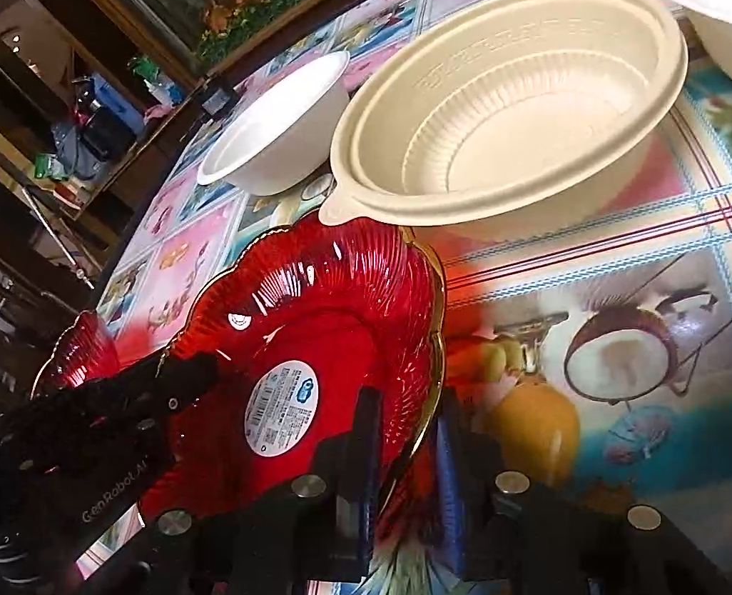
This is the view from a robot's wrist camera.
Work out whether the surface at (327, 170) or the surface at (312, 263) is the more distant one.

the surface at (327, 170)

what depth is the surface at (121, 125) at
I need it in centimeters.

approx. 155.7 centimetres

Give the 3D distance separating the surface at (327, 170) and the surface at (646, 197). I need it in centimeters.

approx. 19.6 centimetres

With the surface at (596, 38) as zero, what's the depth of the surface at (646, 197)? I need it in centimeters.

approx. -2.0 centimetres

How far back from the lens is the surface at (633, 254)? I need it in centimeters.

approx. 12.1 centimetres

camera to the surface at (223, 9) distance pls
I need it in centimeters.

approx. 119.4 centimetres

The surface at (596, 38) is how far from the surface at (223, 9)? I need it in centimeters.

approx. 147.1 centimetres

